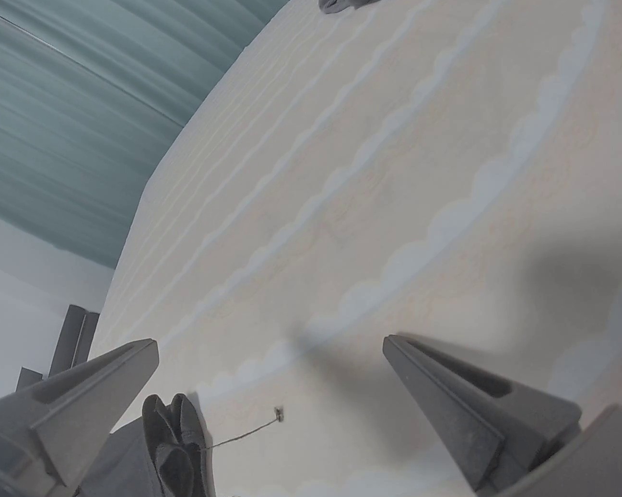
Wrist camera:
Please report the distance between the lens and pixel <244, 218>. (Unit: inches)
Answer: 8.9
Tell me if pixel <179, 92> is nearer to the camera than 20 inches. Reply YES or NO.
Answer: NO
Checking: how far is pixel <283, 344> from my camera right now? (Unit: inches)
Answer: 5.5
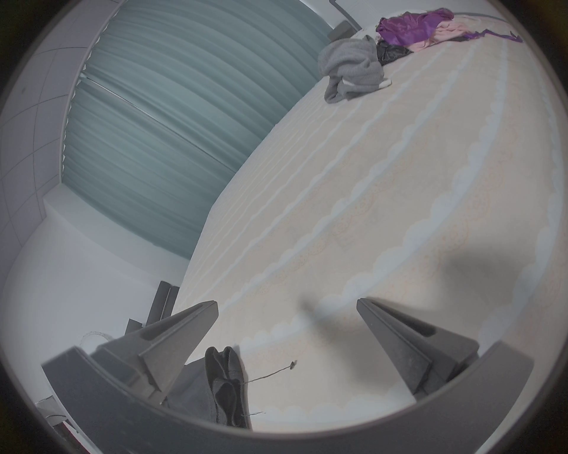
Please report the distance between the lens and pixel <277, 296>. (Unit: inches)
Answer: 6.2
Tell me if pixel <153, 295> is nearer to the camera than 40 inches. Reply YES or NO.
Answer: NO
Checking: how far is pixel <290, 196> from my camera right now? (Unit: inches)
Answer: 9.6
